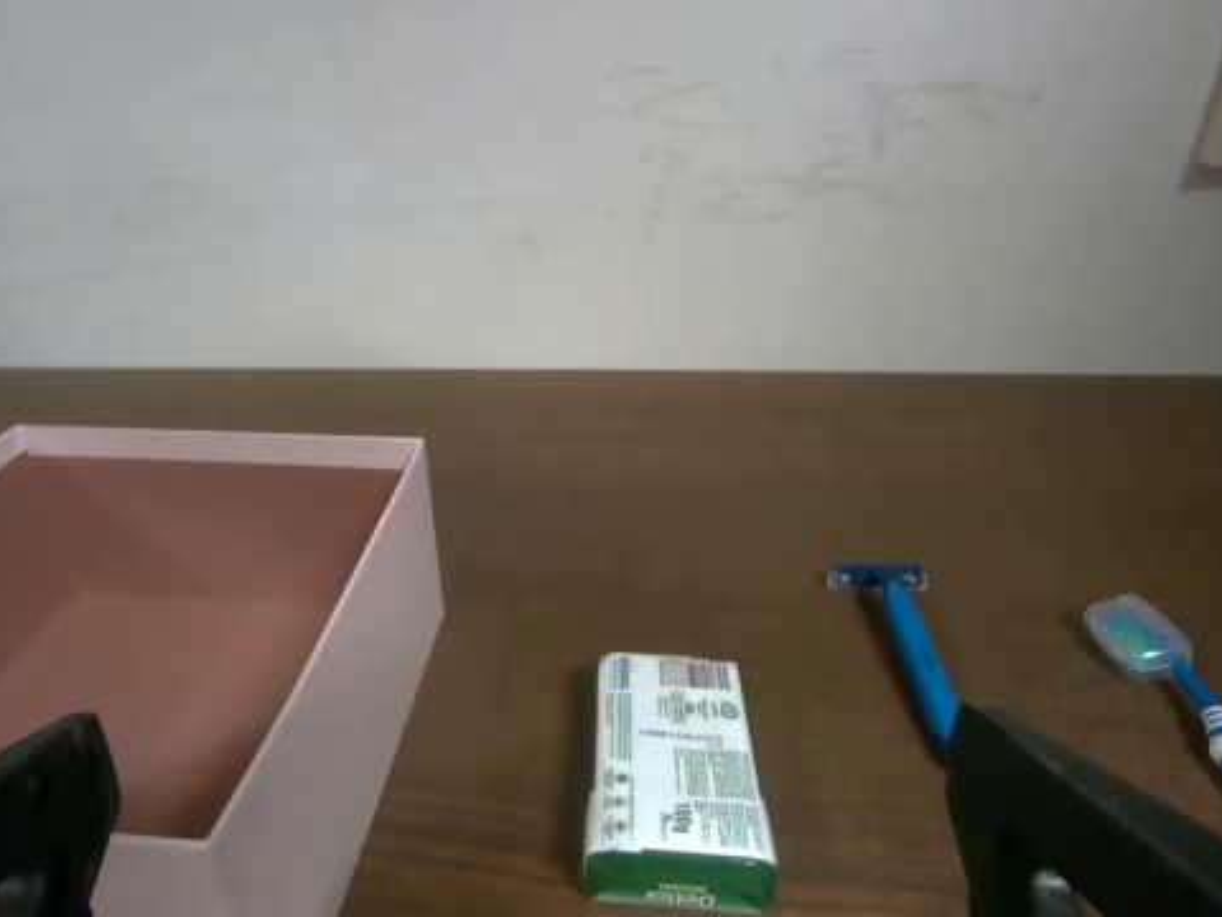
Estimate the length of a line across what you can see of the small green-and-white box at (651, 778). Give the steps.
True size ≈ 5.2 cm
Endpoints: (594, 774), (759, 788)
Apparent size = √((759 - 594)² + (788 - 774)²) = 166 px
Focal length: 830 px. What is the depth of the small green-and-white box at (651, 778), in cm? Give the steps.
Depth = focal length · true size / apparent size = 830 · 5.2 / 166 = 26.0 cm
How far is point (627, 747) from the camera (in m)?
0.28
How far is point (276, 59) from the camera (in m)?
0.55
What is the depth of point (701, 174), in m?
0.55
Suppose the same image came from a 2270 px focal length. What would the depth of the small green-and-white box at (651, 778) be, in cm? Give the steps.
Depth = focal length · true size / apparent size = 2270 · 5.2 / 166 = 71.1 cm
